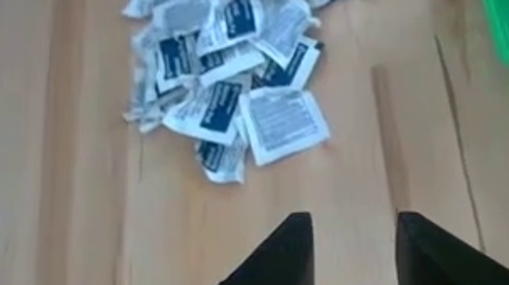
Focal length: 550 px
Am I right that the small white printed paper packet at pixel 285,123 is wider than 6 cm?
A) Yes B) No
B)
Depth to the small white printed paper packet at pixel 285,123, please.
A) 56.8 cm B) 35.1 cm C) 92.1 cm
B)
